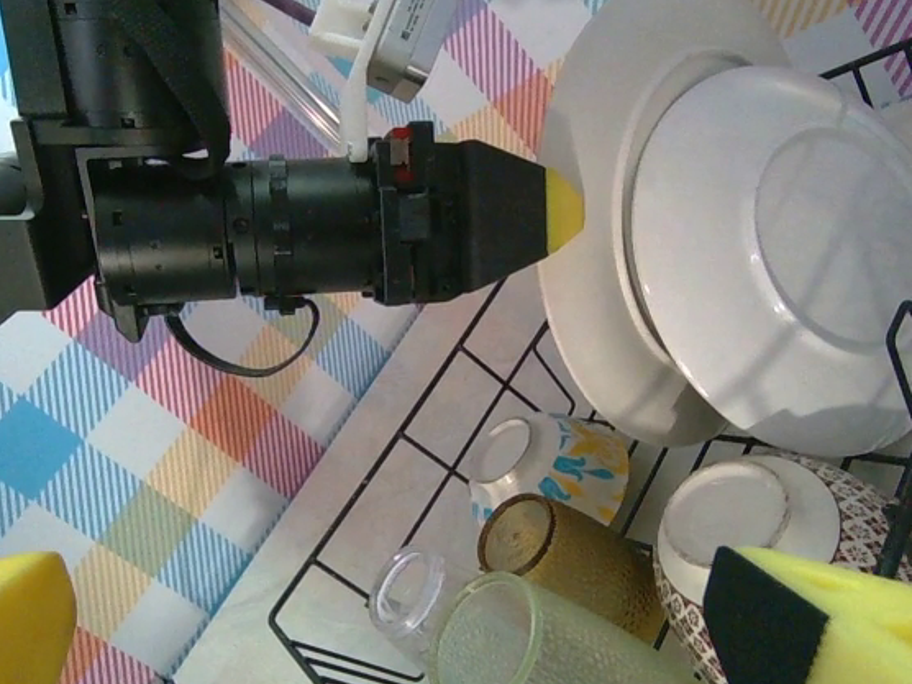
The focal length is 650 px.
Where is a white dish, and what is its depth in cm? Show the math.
Location: (771, 214)
Edge pixels: (771, 68), (771, 443)
Apparent span = 443 − 68 = 375 px
Real span ≈ 18.7 cm
Distance = focal length × real span / apparent span = 650 × 18.7 / 375 = 32.4 cm
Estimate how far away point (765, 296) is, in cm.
29.5
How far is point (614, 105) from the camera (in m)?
0.295
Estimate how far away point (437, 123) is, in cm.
84.5
